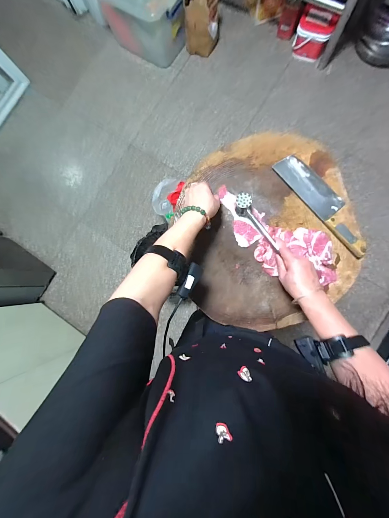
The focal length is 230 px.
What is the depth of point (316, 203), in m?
0.538
